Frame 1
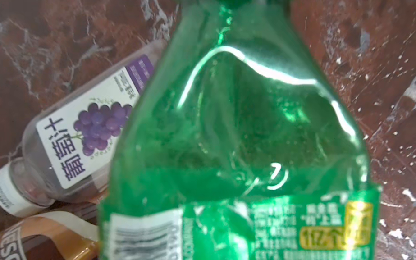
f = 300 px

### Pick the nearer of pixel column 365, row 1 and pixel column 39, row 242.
Should be pixel column 39, row 242.

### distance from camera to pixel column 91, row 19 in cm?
29.6 centimetres, roughly.

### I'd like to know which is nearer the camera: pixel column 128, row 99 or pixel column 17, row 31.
Pixel column 128, row 99.

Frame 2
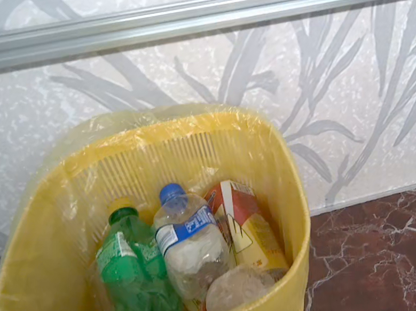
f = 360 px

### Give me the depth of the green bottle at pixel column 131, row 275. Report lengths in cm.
Approximately 36.3 centimetres.

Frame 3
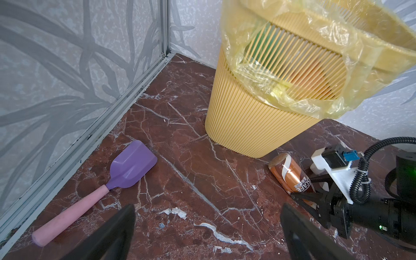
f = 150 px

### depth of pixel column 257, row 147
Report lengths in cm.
Roughly 32.9 centimetres.

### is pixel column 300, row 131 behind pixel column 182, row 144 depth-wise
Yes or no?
No.

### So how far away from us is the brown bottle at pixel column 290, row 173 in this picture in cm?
Somewhere near 34.8 centimetres.

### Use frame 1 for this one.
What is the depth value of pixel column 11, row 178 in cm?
Roughly 22.6 centimetres.

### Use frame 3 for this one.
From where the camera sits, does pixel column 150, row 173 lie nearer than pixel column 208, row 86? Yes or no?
Yes.

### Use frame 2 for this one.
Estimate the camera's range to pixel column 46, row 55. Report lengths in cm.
About 45.5 centimetres from the camera.

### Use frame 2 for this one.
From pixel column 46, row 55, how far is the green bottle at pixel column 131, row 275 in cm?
Roughly 25.7 centimetres.

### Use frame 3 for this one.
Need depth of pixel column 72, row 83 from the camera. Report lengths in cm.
Around 31.1 centimetres.

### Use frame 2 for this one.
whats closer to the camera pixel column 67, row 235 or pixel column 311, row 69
It's pixel column 67, row 235.

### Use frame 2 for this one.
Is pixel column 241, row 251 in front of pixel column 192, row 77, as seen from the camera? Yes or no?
Yes.

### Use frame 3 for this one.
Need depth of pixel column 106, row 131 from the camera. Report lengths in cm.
The camera is 34.8 centimetres from pixel column 106, row 131.

